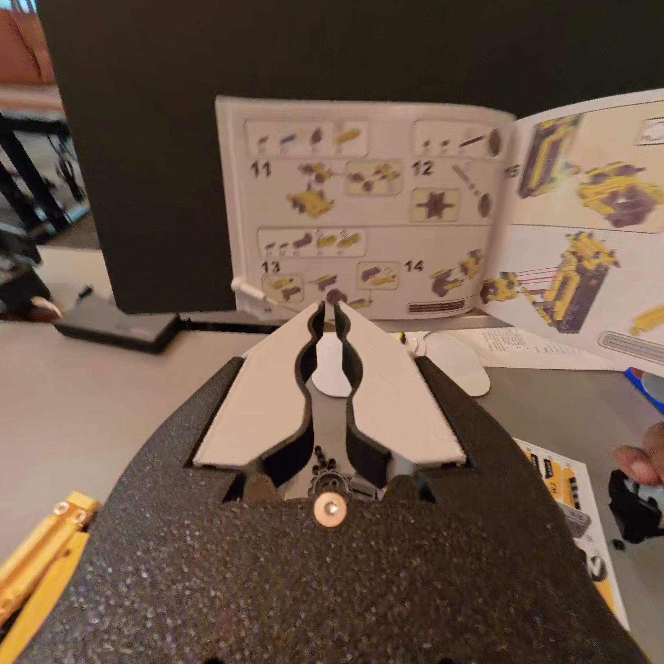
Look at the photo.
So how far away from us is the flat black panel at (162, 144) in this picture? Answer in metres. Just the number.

0.15

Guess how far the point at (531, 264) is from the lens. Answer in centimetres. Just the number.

19

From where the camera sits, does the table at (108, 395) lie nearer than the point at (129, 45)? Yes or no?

No

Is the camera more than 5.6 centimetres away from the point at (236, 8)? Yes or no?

Yes

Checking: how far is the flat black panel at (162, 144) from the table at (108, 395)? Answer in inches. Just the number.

11

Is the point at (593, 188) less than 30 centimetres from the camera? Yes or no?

Yes

